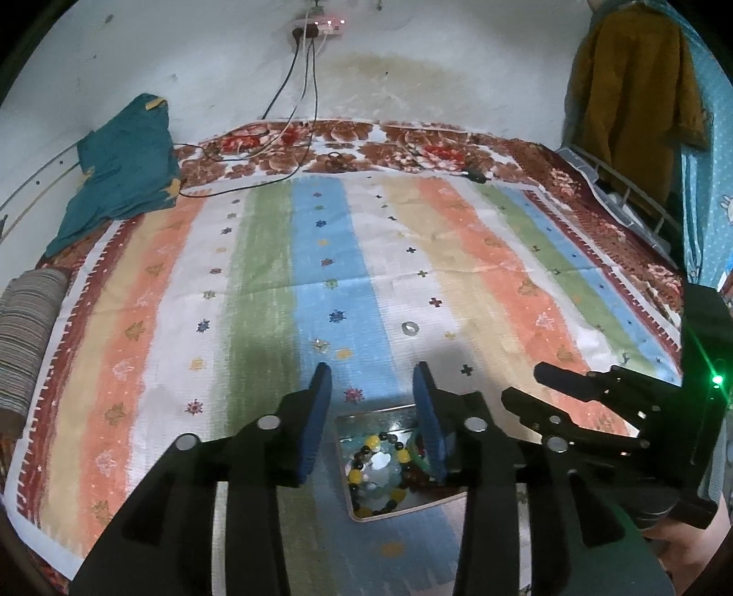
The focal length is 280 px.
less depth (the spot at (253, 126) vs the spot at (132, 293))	the spot at (132, 293)
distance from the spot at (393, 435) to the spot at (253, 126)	100.0 cm
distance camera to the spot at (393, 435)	26.2 cm
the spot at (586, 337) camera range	38.5 cm
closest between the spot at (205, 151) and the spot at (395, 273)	the spot at (395, 273)
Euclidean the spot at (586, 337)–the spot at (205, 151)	112.3 cm
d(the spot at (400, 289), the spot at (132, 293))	45.5 cm
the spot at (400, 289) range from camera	41.5 cm
